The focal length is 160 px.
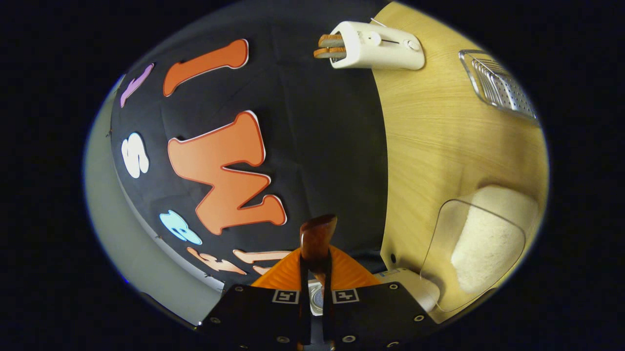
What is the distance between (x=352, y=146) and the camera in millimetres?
433

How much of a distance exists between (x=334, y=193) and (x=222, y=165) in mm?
349

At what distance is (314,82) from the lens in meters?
0.346

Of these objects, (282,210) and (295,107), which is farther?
(282,210)

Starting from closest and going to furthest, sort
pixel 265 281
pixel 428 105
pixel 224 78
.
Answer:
1. pixel 265 281
2. pixel 428 105
3. pixel 224 78

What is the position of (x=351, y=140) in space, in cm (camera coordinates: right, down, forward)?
(10.9, -12.7, 42.6)

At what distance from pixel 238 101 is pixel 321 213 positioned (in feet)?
1.499

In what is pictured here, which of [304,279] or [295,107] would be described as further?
[295,107]

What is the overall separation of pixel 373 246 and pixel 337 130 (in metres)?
0.562

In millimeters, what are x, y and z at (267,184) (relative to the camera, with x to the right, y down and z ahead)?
(-132, 17, 435)

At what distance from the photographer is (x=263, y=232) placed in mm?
505

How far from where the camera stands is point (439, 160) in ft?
0.837

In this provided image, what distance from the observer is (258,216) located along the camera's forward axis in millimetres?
474

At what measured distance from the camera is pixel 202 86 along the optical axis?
290 millimetres

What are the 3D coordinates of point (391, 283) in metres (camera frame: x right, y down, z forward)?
(0.046, 0.070, 0.063)

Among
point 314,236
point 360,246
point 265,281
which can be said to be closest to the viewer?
point 265,281

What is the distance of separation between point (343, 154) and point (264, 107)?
10.51 inches

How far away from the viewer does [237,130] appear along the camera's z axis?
36.3 cm

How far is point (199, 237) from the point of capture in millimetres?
508

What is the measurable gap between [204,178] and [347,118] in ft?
1.551

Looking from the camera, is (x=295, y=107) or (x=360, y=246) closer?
(x=295, y=107)

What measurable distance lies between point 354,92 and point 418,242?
0.559 meters

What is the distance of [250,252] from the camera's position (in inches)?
21.49
